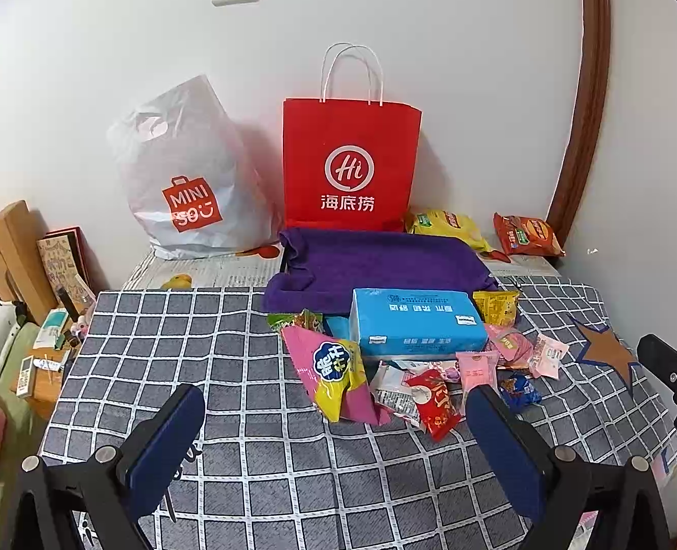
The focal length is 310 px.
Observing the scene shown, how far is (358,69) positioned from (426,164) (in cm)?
24.6

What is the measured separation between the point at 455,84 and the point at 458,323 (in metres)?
0.49

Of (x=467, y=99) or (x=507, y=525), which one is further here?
(x=467, y=99)

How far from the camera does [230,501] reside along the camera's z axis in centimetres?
20.5

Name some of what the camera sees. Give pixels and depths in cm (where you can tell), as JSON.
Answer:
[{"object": "white plastic bag", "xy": [184, 182], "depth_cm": 45.0}, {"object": "purple towel", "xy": [383, 266], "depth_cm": 53.6}, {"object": "pink-and-yellow bag", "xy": [341, 377], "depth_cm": 27.1}, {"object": "cluttered wooden stand", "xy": [45, 386]}, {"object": "red paper bag", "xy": [349, 167], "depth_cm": 51.7}, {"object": "red packet", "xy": [436, 399], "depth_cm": 27.6}]

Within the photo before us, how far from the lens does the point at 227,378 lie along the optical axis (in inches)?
12.68

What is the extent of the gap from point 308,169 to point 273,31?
288 millimetres

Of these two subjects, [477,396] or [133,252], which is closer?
[477,396]

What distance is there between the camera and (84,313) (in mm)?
595

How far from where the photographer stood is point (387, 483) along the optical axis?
229mm

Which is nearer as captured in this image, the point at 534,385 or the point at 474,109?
the point at 534,385

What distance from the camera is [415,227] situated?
60.3 cm

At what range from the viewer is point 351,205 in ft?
1.82

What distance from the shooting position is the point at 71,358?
501 mm

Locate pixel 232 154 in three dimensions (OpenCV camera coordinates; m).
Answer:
(-0.167, -0.194, 0.456)

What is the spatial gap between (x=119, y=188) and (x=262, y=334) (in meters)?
0.53

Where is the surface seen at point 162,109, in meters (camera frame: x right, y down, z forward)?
(-0.246, -0.240, 0.350)

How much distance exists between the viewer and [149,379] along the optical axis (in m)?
0.30
